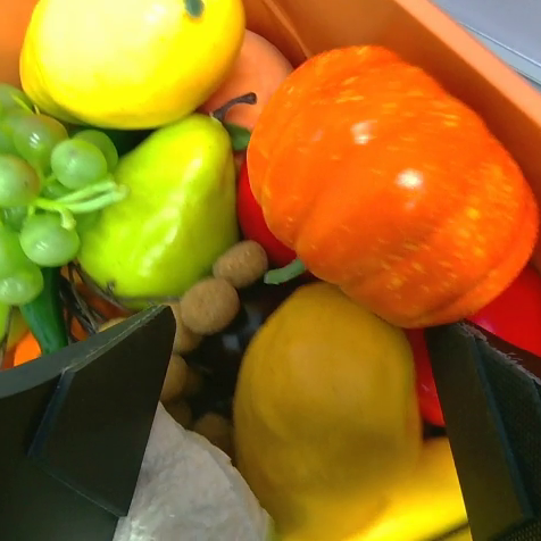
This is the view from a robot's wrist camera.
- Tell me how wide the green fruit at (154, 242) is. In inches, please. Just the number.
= 2
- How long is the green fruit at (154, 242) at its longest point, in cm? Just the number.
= 8
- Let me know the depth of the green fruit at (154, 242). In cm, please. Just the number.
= 17
